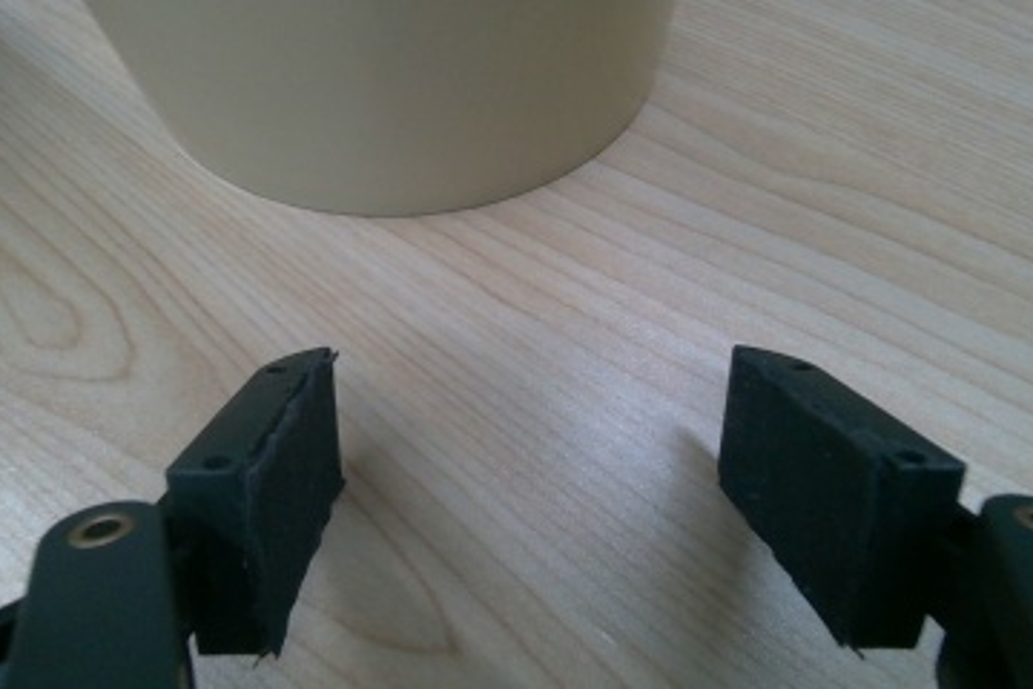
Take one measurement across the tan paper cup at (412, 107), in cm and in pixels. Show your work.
Physical size ~ 10.6 cm
Edge pixels: (156, 107), (638, 107)
Size in pixels = 638 - 156 = 482 px
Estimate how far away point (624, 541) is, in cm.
10.0
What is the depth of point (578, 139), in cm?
13.4
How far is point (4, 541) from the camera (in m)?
0.100
